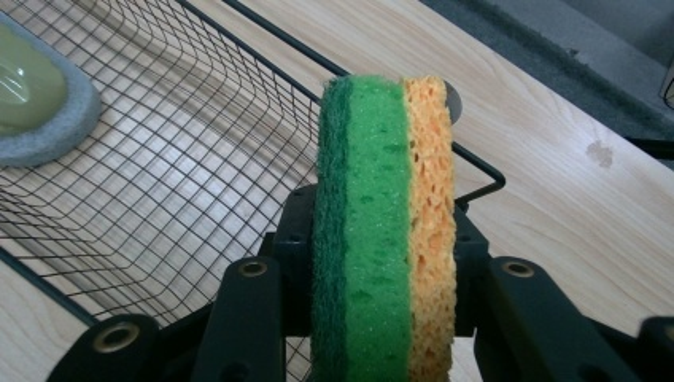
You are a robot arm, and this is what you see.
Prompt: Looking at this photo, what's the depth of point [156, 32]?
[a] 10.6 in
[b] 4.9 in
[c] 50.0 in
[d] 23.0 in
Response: a

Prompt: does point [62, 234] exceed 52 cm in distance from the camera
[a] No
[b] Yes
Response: a

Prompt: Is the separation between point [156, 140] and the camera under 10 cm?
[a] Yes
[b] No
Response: b

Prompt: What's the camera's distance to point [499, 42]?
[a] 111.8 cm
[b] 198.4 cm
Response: a

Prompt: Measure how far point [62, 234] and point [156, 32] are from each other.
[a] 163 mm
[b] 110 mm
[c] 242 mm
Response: a

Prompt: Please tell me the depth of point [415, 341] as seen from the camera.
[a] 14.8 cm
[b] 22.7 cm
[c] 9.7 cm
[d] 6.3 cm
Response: d

